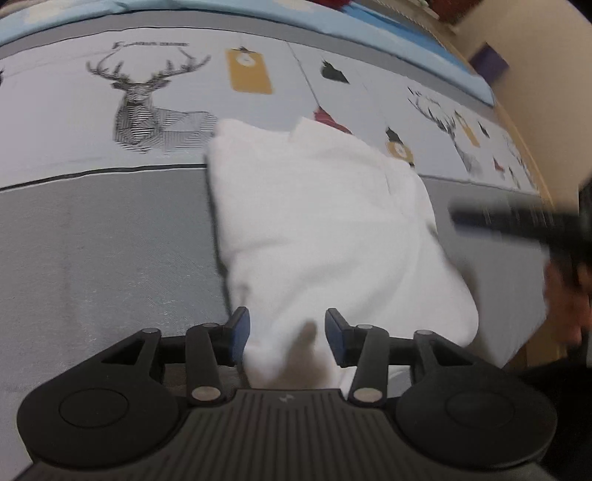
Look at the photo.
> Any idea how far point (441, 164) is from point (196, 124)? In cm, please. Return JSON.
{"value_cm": 42.2}
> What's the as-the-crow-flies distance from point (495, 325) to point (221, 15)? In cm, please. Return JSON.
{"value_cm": 76.0}
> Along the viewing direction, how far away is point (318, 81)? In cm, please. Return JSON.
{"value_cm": 39.3}
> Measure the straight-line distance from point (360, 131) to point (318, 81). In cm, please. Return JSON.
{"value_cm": 11.6}
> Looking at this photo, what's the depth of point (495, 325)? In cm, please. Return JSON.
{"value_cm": 35.0}
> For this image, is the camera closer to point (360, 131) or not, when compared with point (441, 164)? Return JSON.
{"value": true}
